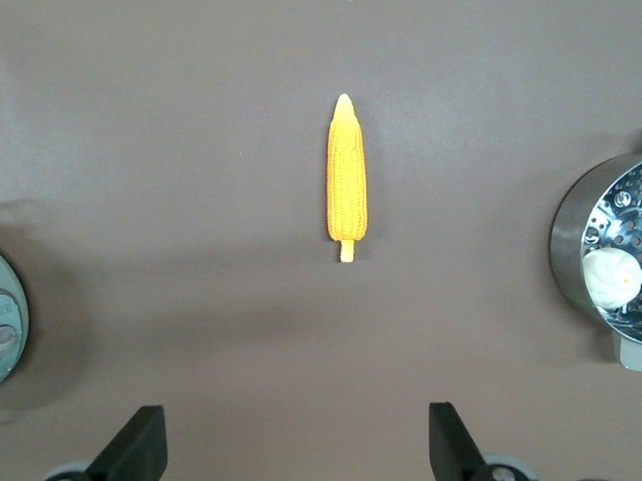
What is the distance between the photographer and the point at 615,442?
0.626 meters

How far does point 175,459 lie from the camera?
2.148 feet

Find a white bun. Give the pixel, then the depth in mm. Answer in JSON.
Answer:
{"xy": [606, 281], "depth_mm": 547}

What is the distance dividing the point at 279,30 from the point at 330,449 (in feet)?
1.888

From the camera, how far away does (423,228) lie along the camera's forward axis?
0.595m

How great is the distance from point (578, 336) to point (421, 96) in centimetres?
39.1

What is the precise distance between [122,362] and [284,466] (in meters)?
0.278

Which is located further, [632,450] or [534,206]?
[632,450]

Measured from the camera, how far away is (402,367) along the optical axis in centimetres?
62.2

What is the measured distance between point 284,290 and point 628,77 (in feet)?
1.706

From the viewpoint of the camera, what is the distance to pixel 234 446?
0.648 meters

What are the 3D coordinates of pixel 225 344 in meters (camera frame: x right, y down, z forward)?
(-0.134, 0.146, 0.627)

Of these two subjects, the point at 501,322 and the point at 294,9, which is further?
the point at 501,322

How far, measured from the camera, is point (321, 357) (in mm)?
625

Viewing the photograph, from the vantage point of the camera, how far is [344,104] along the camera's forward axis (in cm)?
55.6

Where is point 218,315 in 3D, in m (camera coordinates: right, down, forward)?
(-0.142, 0.104, 0.622)

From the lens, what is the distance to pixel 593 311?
1.775 feet

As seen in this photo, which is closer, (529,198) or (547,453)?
(529,198)
